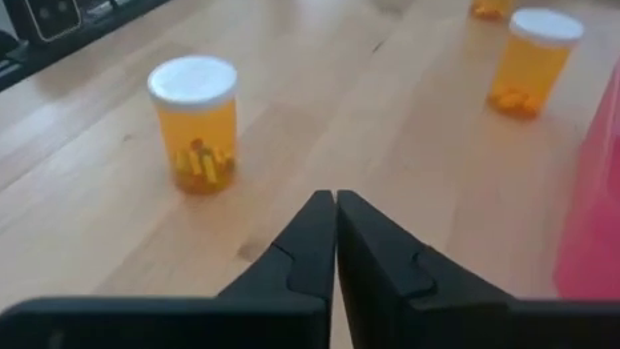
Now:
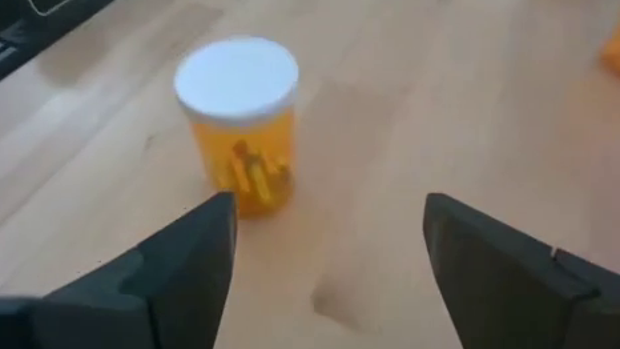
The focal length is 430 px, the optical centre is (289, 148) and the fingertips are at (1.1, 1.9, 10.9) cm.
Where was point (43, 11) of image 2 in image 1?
[46, 37]
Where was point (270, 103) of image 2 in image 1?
[217, 95]
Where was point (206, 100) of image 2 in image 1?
[170, 93]
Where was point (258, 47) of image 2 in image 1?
[213, 62]
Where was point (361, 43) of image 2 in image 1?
[304, 77]
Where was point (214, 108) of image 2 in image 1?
[174, 98]
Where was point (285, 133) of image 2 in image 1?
[230, 124]
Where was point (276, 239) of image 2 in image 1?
[217, 211]
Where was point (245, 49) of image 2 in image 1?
[203, 62]
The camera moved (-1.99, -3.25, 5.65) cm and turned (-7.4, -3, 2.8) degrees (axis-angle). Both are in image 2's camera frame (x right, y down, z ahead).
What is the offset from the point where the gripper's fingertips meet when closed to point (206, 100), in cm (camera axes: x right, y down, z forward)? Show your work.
In image 1: (170, 93)
Lens distortion: small
Without the rotation = (170, 93) rotated by (7.4, 3, -2.8) degrees = (187, 42)
Disparity in y = 42 − 100 = -58 px
Pixels from centre = 42 − 148 = -106 px
Depth = (focal length × move down − pixels from centre × move ahead) / disparity = (430 × (-3.25) − (-106) × 5.65) / (-58) = (-1397.5 − (-598.9)) / (-58) = -798.6 / (-58) = 13.8 cm
Right of the camera = (x − centre x) × depth / focal length = (206 − 289) × 13.8 / 430 = -2.7 cm
Down from the camera = (y − centre y) × depth / focal length = (100 − 148) × 13.8 / 430 = -1.5 cm
From the fingertips = (right, down, depth) − fingertips = (-2.7, -1.5, 13.8) − (1.1, 1.9, 10.9) = (-3.8, -3.4, 2.9) cm
Is that point where the fingertips would close? no
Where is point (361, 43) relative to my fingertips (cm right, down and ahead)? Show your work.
In image 1: (304, 77)
Lens distortion: small
Without the rotation = (304, 77) rotated by (7.4, 3, -2.8) degrees = (322, 17)
Disparity in x = 322 − 361 = -39 px
Pixels from centre = 322 − 289 = 33 px
Depth = (focal length × move right − pixels from centre × move ahead) / disparity = (430 × (-1.99) − 33 × 5.65) / (-39) = (-855.7 − 186.45) / (-39) = -1042.15 / (-39) = 26.7 cm
Right of the camera = (x − centre x) × depth / focal length = (361 − 289) × 26.7 / 430 = 4.5 cm
Down from the camera = (y − centre y) × depth / focal length = (43 − 148) × 26.7 / 430 = -6.5 cm
From the fingertips = (right, down, depth) − fingertips = (4.5, -6.5, 26.7) − (1.1, 1.9, 10.9) = (3.4, -8.4, 15.8) cm
Is that point where the fingertips would close? no
